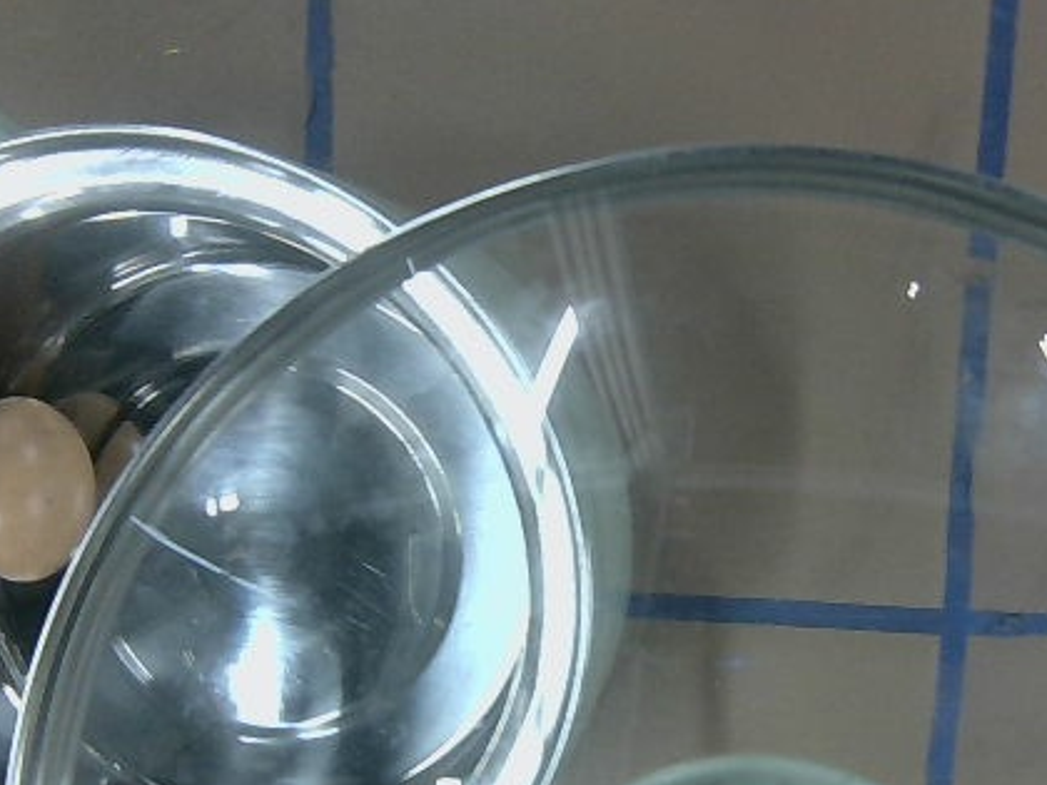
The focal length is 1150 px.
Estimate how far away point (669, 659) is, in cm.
43.7
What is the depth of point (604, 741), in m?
0.442
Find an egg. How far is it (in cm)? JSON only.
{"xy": [21, 479], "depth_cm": 35.6}
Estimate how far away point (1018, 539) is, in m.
0.428
